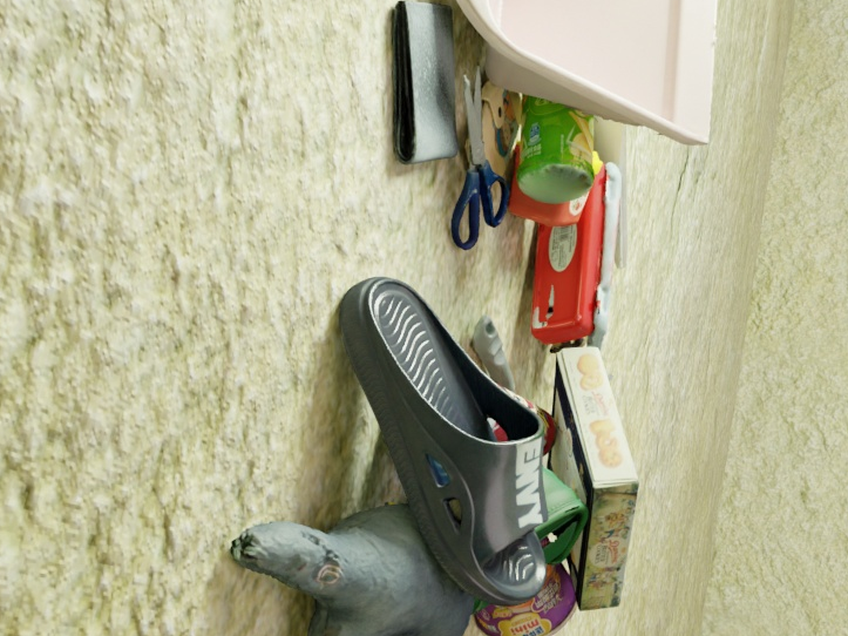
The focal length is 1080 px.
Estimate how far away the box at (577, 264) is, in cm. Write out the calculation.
Edges: (607, 164), (588, 344)
True span ≈ 19.3 cm
Span in the image = √((607 − 588)² + (344 − 164)²) = 181 px
Depth = focal length × true span / span in the image = 1080 × 19.3 / 181 = 115.2 cm
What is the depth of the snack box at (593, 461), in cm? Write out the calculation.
Edges: (563, 347), (617, 606)
True span ≈ 25.3 cm
Span in the image = √((617 − 563)² + (606 − 347)²) = 265 px
Depth = focal length × true span / span in the image = 1080 × 25.3 / 265 = 103.1 cm
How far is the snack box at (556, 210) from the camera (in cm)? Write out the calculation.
Edges: (510, 202), (603, 172)
True span ≈ 9.8 cm
Span in the image = √((603 − 510)² + (202 − 172)²) = 98 px
Depth = focal length × true span / span in the image = 1080 × 9.8 / 98 = 108.0 cm
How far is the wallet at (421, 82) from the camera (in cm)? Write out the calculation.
Edges: (420, 1), (426, 162)
True span ≈ 12.6 cm
Span in the image = √((426 − 420)² + (162 − 1)²) = 161 px
Depth = focal length × true span / span in the image = 1080 × 12.6 / 161 = 84.5 cm
